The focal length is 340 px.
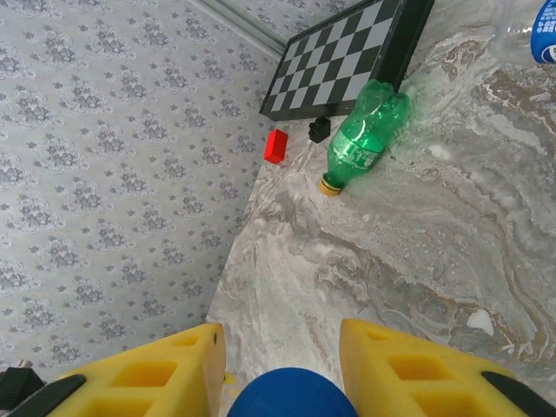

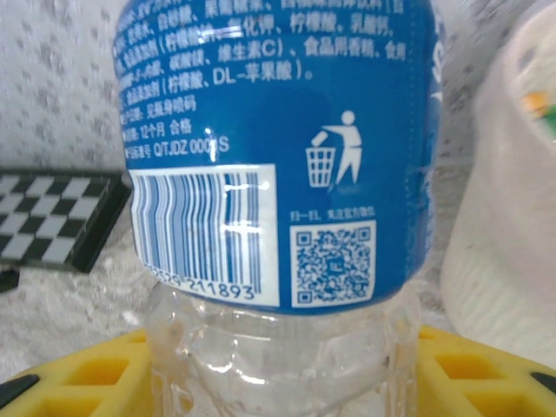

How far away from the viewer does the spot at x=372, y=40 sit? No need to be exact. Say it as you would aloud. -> Fifty-six millimetres
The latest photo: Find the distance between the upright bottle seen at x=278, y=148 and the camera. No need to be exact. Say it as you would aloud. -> Fifty-six millimetres
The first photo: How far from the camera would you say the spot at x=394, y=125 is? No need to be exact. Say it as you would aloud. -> Four hundred one millimetres
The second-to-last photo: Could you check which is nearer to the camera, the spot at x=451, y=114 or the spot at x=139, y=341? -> The spot at x=451, y=114
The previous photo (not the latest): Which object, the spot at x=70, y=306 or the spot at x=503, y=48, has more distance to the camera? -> The spot at x=70, y=306
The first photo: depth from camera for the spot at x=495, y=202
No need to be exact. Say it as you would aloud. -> Two hundred ninety-nine millimetres
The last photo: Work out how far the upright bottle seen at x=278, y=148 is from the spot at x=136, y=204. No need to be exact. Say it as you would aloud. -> Thirty-two millimetres
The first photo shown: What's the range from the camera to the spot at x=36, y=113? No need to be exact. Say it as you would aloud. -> Five hundred eighty-one millimetres
